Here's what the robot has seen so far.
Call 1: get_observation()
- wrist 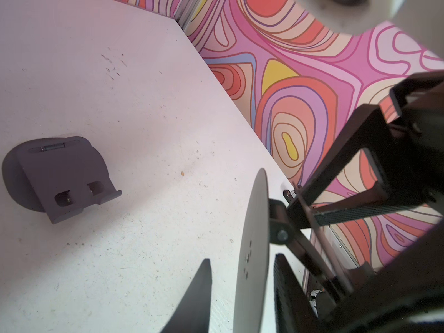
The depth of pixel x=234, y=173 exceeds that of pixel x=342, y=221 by 29.2cm.
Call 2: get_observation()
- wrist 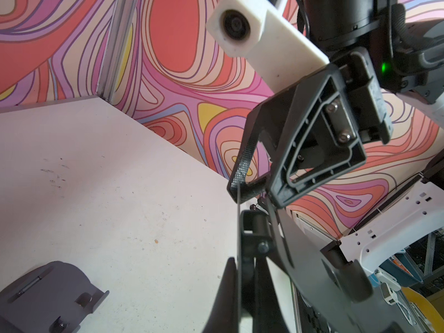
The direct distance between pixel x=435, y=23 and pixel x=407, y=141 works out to 53.9cm.
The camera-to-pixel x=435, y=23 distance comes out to 14.6cm.
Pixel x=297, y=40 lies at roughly 11.7cm from the camera.
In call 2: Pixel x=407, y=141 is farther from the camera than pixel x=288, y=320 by 15.5cm.
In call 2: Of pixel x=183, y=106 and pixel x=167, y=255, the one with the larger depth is pixel x=183, y=106.
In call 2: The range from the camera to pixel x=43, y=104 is 49.3cm.
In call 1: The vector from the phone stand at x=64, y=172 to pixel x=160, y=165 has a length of 11.7cm.
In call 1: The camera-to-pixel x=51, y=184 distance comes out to 19.7cm.
